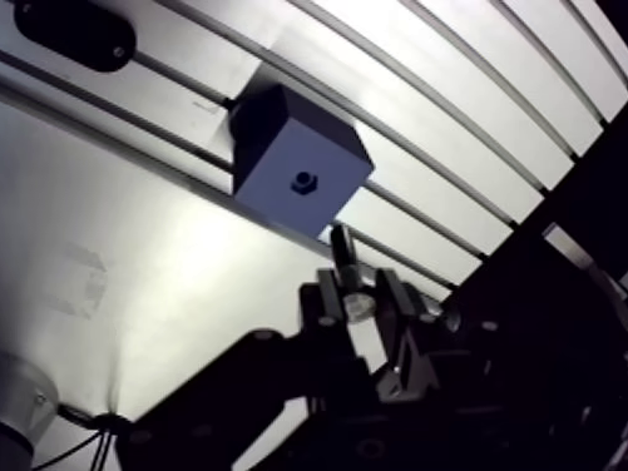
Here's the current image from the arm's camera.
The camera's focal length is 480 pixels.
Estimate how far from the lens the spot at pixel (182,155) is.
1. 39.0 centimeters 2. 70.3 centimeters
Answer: 1
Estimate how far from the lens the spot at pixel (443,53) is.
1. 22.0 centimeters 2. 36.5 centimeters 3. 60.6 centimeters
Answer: 2
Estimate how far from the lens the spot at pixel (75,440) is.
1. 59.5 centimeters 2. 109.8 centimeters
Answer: 1
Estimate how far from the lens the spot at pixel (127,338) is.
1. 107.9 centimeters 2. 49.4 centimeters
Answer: 2
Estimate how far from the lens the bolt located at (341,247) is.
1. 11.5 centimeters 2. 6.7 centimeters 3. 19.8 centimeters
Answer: 3
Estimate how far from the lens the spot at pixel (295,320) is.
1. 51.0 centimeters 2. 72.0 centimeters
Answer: 1
